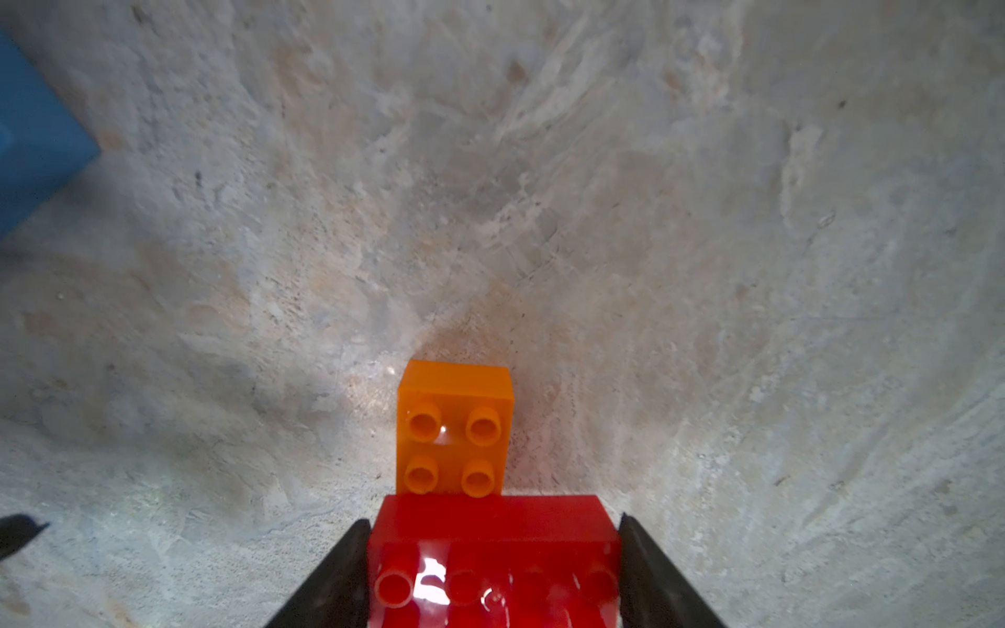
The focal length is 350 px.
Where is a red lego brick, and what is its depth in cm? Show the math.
Pixel: (493, 561)
Edges: (368, 561), (619, 561)
Apparent span = 619 - 368 = 251 px
Real span ~ 5.7 cm
Depth = focal length * real span / apparent span = 350 * 5.7 / 251 = 7.9 cm
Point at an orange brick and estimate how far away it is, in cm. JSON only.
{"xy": [455, 400], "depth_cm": 8.9}
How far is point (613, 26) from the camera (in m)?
0.088
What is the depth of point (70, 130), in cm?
8.8
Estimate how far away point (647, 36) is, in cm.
8.9
